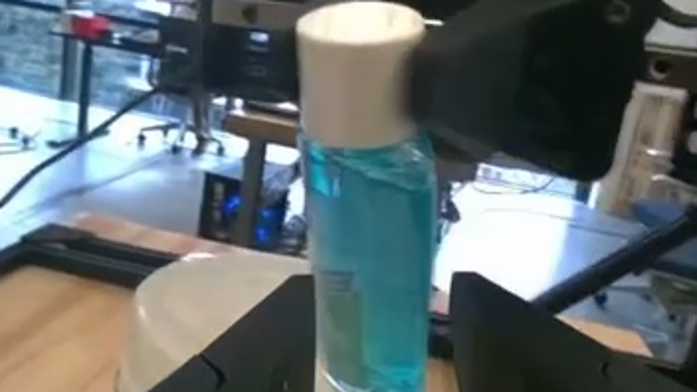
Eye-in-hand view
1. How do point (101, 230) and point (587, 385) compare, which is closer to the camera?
Point (587, 385).
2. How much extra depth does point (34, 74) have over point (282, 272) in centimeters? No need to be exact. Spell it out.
Four hundred fifty-two centimetres.
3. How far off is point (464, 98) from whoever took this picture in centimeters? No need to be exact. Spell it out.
Twelve centimetres.
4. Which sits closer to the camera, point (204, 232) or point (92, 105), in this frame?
Point (204, 232).
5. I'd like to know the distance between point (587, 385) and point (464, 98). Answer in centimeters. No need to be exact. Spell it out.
Seven centimetres.
